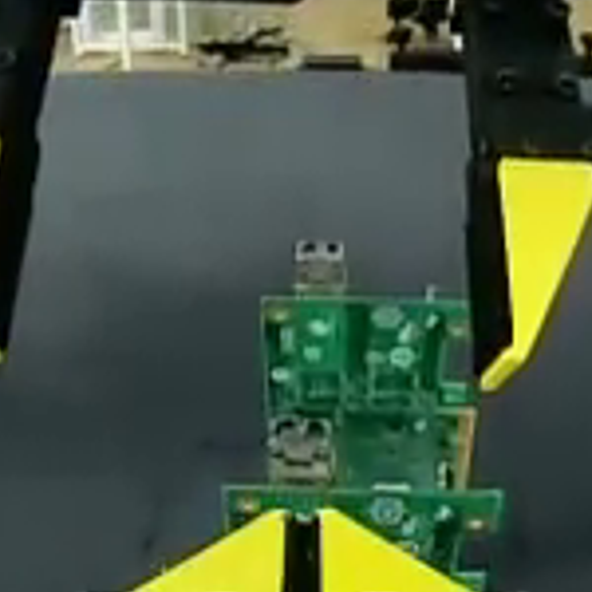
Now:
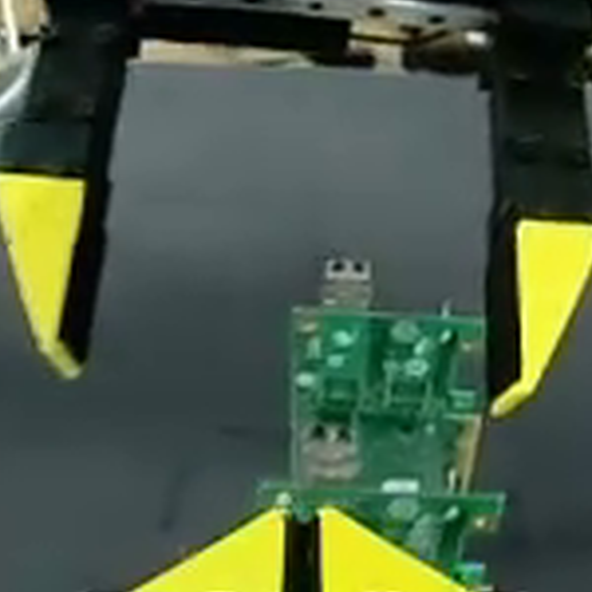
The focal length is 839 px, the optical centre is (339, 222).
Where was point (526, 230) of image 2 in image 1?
[509, 172]
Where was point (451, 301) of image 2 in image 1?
[437, 285]
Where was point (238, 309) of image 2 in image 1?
[216, 316]
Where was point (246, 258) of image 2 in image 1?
[227, 261]
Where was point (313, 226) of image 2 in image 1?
[293, 224]
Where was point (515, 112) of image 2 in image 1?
[490, 48]
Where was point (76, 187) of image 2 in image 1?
out of view
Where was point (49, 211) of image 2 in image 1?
out of view
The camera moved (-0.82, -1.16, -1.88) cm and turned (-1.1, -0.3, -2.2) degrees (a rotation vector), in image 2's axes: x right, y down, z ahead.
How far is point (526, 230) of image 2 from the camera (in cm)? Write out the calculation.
Match in image 1: (509, 172)
Lens distortion: small
Without the rotation = (509, 172) rotated by (1.1, 0.3, 2.2) degrees = (516, 162)
Parallax in y = 162 - 230 = -68 px
Pixels from centre = 162 - 222 = -60 px
Depth = (focal length * move down - pixels from centre * move ahead) / parallax = (839 * (-1.16) - (-60) * (-1.88)) / (-68) = (-973.24 - 112.8) / (-68) = -1086.04 / (-68) = 16.0 cm
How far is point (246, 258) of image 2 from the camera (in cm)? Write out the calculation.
Match in image 1: (227, 261)
Lens distortion: small
Without the rotation = (227, 261) rotated by (1.1, 0.3, 2.2) degrees = (230, 241)
Parallax in y = 241 - 258 = -17 px
Pixels from centre = 241 - 222 = 19 px
Depth = (focal length * move down - pixels from centre * move ahead) / parallax = (839 * (-1.16) - 19 * (-1.88)) / (-17) = (-973.24 - (-35.72)) / (-17) = -937.52 / (-17) = 55.1 cm
